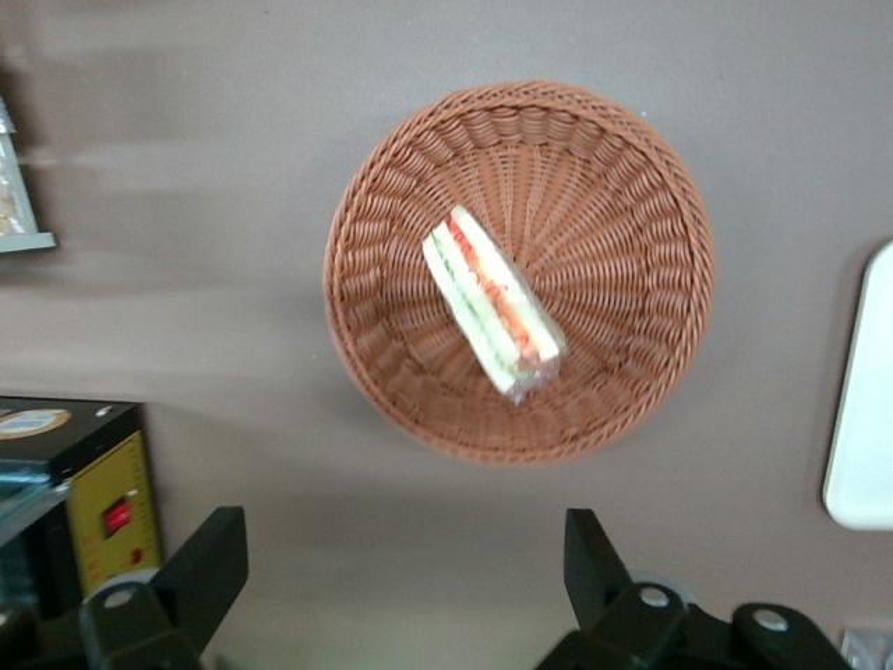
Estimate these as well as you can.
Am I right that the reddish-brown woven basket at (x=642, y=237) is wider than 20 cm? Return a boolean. True
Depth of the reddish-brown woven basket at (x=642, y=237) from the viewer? 0.435 m.
